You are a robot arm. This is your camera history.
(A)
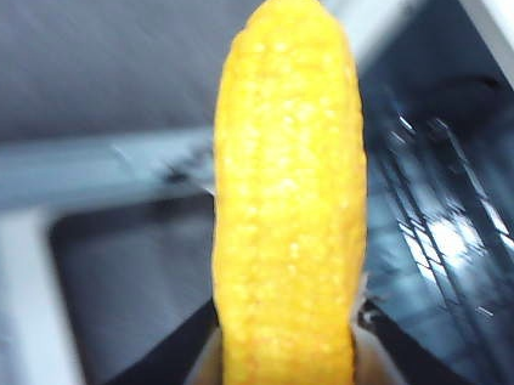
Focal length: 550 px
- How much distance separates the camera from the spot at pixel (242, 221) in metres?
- Roughly 0.105 m from the viewpoint.
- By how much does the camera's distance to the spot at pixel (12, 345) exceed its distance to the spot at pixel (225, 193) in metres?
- 0.104 m farther.
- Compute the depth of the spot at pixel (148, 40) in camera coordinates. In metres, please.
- Approximately 0.369 m.
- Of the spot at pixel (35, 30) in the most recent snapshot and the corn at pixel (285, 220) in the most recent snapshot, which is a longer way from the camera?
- It would be the spot at pixel (35, 30) in the most recent snapshot.
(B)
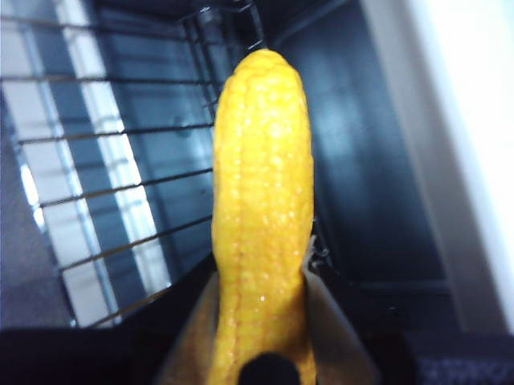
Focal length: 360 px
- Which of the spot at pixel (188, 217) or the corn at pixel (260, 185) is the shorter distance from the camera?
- I'd say the corn at pixel (260, 185).
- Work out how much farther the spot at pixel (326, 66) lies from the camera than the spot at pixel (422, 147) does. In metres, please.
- 0.176 m more distance.
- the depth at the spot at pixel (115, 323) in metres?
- Looks like 0.209 m.
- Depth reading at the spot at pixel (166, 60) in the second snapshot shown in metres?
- 0.264 m, roughly.
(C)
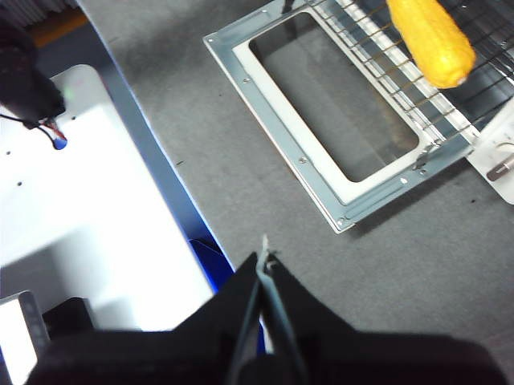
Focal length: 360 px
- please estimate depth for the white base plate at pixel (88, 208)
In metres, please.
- Somewhere near 0.429 m.
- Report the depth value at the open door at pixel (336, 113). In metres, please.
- Roughly 0.438 m from the viewpoint.
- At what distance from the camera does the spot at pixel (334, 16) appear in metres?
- Roughly 0.439 m from the viewpoint.
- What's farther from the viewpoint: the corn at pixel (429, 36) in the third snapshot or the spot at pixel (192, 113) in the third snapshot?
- Probably the spot at pixel (192, 113) in the third snapshot.
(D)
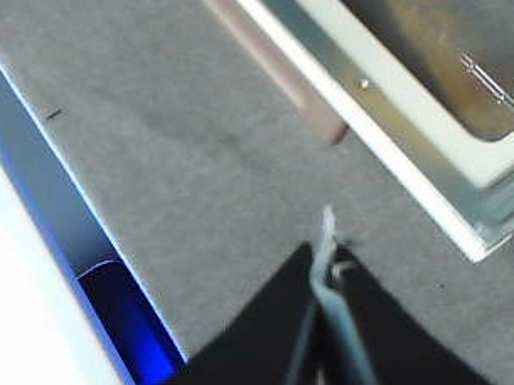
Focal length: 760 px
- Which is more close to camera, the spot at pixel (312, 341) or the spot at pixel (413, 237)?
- The spot at pixel (312, 341), it seems.
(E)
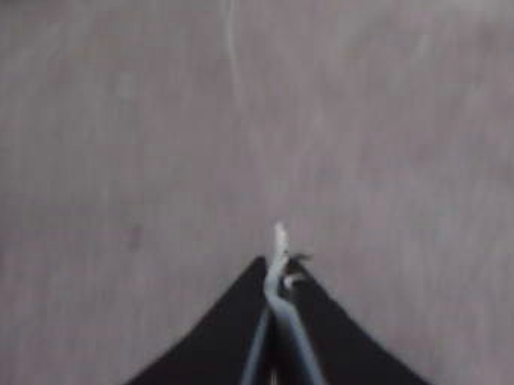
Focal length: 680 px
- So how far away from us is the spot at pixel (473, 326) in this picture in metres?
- It's about 0.257 m away.
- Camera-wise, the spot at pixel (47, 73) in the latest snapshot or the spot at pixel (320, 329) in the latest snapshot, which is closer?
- That's the spot at pixel (320, 329) in the latest snapshot.
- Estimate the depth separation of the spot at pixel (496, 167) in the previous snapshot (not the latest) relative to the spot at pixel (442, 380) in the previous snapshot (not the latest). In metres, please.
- Roughly 0.214 m.
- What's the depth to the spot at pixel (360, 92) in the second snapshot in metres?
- It's about 0.274 m away.
